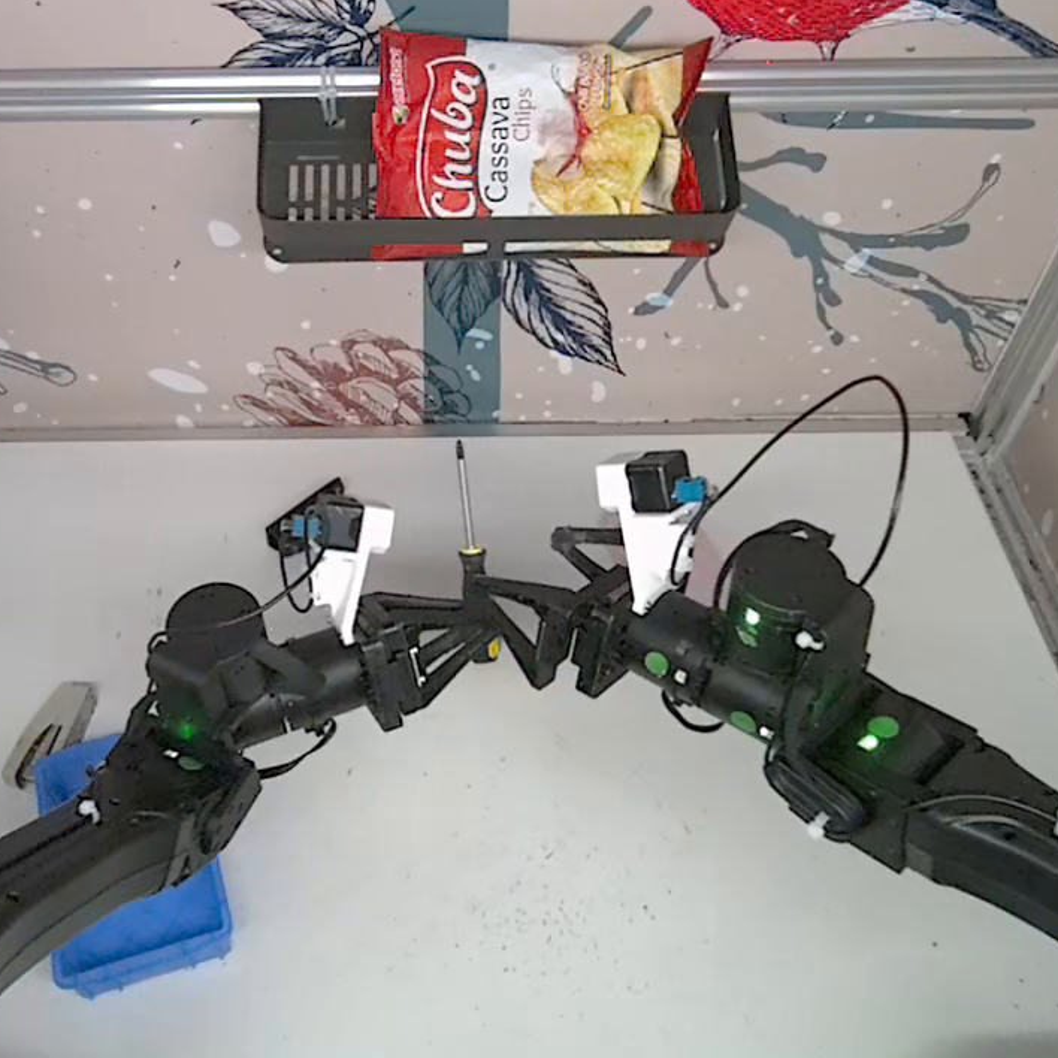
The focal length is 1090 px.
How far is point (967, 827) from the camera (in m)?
0.523
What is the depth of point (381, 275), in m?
1.125
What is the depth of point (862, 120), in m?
1.000
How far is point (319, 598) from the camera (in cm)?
70.7
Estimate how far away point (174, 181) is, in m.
1.016
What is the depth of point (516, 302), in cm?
116.5
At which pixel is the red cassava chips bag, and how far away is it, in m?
(466, 129), 0.892 m
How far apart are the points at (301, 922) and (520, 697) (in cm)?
34.6
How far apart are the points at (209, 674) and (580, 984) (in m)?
0.440
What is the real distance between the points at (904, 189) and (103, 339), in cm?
83.3
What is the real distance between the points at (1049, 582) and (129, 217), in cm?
103.0
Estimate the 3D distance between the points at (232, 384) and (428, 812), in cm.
54.7
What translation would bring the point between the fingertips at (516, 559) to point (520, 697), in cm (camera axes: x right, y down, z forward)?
-0.3, 8.2, -6.1
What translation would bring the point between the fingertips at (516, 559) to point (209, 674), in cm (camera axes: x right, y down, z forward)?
-18.3, 6.1, -11.5
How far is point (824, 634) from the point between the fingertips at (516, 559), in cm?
23.3
